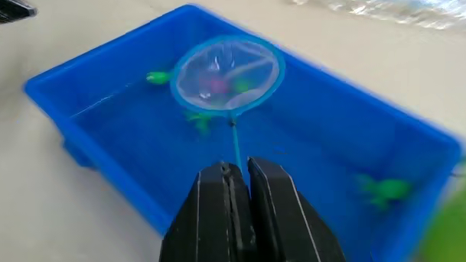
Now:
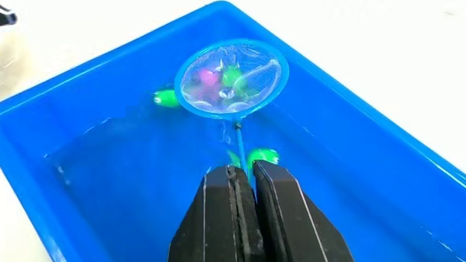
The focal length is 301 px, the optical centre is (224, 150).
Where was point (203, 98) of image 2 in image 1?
moved
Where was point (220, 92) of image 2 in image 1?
moved
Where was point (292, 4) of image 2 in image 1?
[256, 4]
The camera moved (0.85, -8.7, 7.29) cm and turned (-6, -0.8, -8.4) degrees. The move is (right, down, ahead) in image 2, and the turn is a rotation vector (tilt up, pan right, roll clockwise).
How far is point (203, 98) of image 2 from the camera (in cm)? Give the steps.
Same point in image 1: it moved, so can't triangulate
Depth ≈ 19.2 cm
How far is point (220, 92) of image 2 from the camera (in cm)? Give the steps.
Same point in image 1: it moved, so can't triangulate
Depth ≈ 19.3 cm
